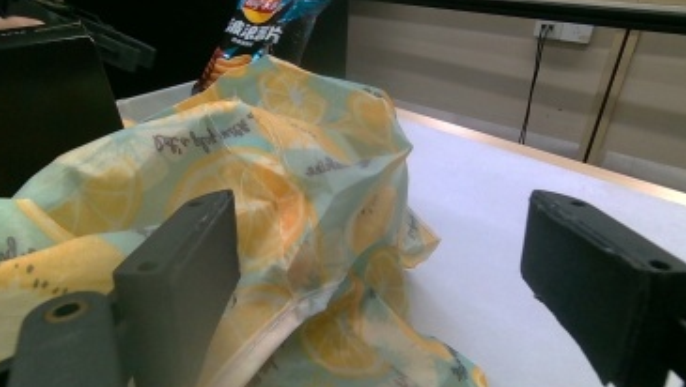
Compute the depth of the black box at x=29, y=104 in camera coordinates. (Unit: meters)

0.162 meters

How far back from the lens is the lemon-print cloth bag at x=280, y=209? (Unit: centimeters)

13.5 centimeters

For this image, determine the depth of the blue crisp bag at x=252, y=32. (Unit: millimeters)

541 millimeters

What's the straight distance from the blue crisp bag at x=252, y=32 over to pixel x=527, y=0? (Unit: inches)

33.2 inches

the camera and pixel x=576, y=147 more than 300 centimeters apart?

No

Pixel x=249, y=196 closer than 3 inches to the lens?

No

